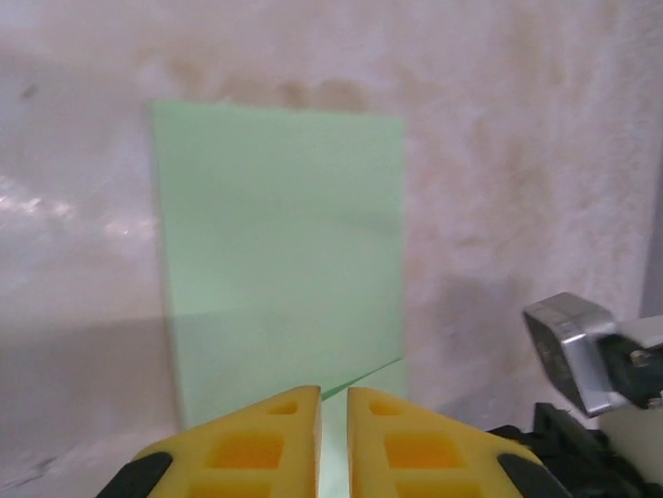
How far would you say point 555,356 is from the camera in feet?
0.60

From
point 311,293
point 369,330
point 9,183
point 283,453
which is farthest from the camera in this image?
point 369,330

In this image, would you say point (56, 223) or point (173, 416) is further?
point (173, 416)

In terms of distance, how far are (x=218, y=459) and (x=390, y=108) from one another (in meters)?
0.14

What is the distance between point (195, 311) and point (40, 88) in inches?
2.56

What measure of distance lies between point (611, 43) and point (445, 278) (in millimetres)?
298

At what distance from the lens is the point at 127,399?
0.11 m

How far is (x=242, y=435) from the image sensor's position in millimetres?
71

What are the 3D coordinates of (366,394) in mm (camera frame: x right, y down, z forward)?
(7, 28, 85)

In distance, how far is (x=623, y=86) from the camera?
40.4 centimetres

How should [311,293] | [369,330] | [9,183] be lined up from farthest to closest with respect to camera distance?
[369,330] → [311,293] → [9,183]

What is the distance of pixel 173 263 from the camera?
4.64 inches

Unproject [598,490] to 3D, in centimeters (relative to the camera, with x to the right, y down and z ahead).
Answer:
(10.0, 9.0, 16.3)

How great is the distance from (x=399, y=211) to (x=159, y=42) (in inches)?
4.33

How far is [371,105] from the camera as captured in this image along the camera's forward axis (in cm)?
16.6

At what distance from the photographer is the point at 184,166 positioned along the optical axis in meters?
0.12

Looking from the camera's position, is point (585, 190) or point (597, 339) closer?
point (597, 339)

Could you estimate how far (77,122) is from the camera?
0.323ft

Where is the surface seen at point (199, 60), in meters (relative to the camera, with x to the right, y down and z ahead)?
(-0.035, -0.050, 0.117)

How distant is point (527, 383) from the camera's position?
12.22 inches

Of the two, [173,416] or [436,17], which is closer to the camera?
[173,416]

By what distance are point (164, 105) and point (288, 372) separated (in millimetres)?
92

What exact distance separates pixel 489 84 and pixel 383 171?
3.83 inches
